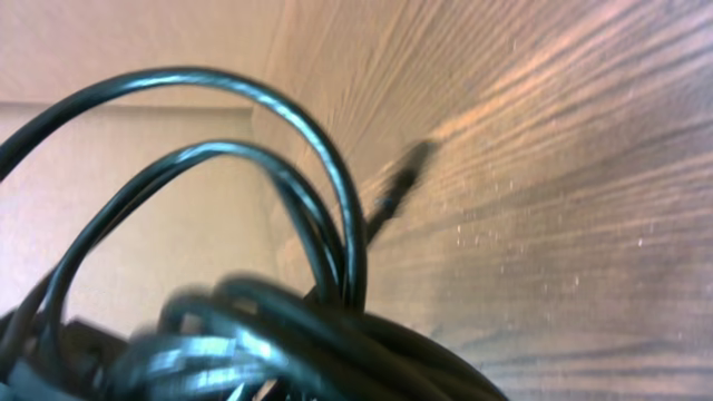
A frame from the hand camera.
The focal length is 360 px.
pixel (573, 191) camera range	20.3 cm
pixel (300, 101) depth estimate	60.0 cm
pixel (572, 169) distance from lens	20.1 cm
pixel (543, 281) farther than pixel (692, 292) by	6.8 cm
